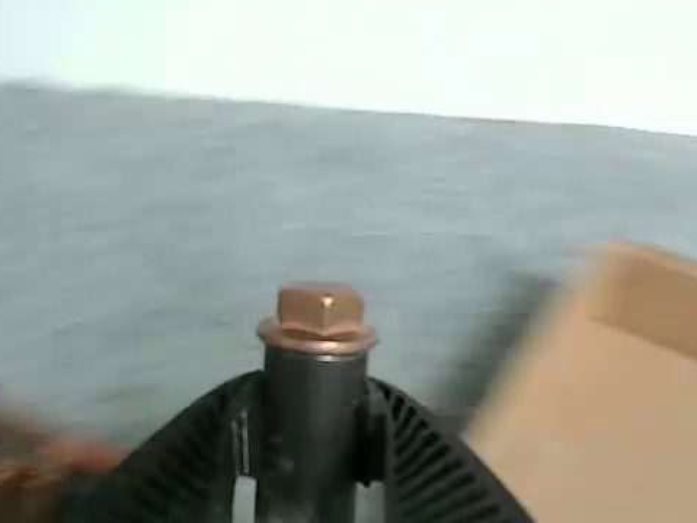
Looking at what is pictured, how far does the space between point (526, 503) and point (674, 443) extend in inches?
2.61

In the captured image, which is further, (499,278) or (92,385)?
(499,278)

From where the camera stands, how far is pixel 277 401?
11.4 cm

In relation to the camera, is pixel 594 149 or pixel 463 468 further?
pixel 594 149

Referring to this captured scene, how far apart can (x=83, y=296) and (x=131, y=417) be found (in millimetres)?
77

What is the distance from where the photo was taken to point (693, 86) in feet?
1.44

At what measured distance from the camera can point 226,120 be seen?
1.436 ft

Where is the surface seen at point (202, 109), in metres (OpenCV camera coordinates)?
(-0.099, -0.103, 0.448)

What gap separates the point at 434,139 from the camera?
16.99 inches

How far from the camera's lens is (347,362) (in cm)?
11.3

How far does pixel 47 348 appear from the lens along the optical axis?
0.27m

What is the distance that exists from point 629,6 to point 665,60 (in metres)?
0.05

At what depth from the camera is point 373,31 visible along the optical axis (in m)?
0.43

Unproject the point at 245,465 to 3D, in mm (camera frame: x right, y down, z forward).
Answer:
(-18, 35, 112)

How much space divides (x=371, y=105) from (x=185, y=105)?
0.13m

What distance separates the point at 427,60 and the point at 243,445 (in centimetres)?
37.4

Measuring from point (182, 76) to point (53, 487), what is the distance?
1.045ft

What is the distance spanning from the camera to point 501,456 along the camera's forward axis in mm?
235

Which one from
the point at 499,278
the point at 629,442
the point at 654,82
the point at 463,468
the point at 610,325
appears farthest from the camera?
the point at 654,82

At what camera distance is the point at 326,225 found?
1.142ft

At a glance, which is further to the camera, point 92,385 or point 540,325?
point 540,325

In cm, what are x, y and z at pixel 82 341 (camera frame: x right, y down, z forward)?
(-11.0, 3.3, 27.1)

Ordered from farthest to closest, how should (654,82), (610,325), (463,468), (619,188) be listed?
(654,82), (619,188), (610,325), (463,468)
